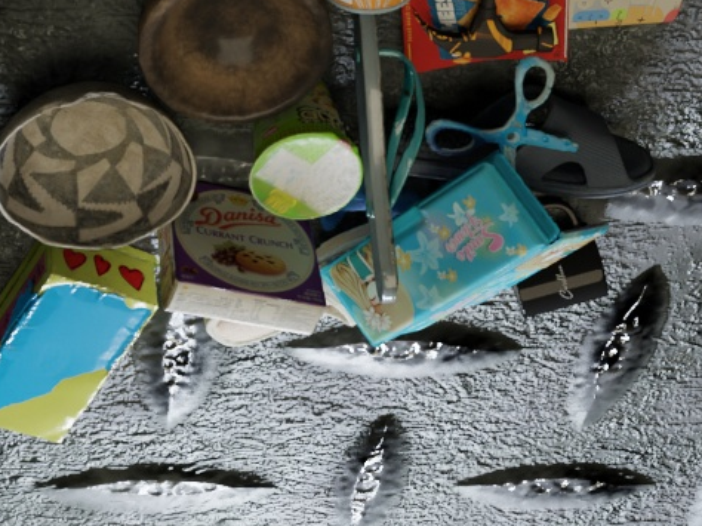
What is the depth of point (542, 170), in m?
1.202
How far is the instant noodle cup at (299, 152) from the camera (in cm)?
120.1
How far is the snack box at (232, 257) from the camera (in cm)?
125.4
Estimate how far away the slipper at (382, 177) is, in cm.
117.6
